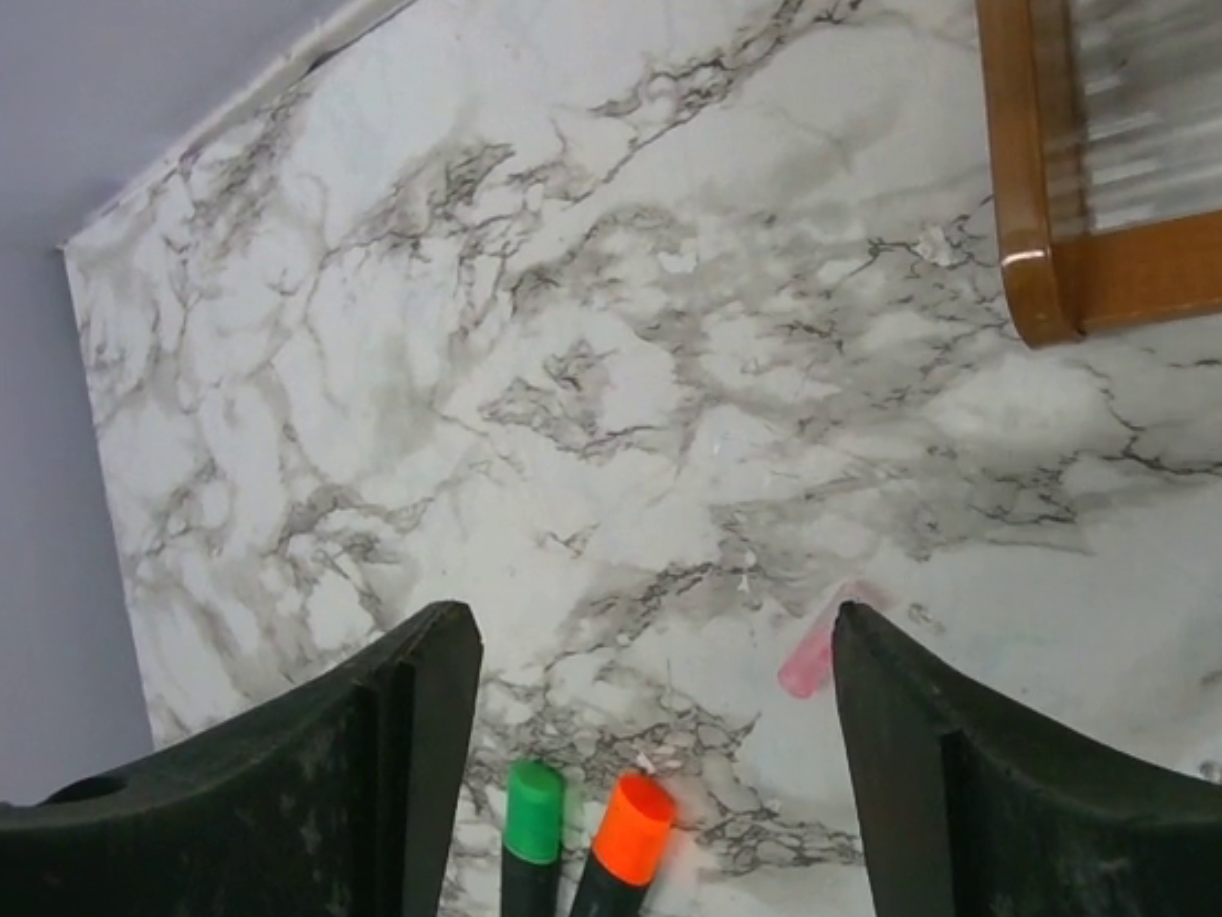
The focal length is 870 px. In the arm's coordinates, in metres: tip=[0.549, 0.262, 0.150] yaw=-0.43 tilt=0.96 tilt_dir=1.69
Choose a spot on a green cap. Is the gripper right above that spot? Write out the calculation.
Green cap: at (533, 785)
Spot straight below the gripper: (929, 540)
Gap right in the picture ≈ -0.158 m
Gap up in the picture ≈ -0.107 m
Picture right, in the arm's axes = (cos(yaw), sin(yaw)) = (cos(-0.43), sin(-0.43)) = (0.909, -0.417)
Picture up, in the arm's axes = (-sin(yaw), cos(yaw)) = (0.417, 0.909)
Move = gap right × picture right + gap up × picture up = -0.158 × (0.909, -0.417) + (-0.107) × (0.417, 0.909) = (-0.188, -0.031) m
Goal = tip + move = (0.549, 0.262) + (-0.188, -0.031) = (0.361, 0.231) m
Distance to move = √((-0.188)² + (-0.031)²) = 0.191 m
Lined up (within 0.02 m)? 0.191 ≥ 0.02, so no
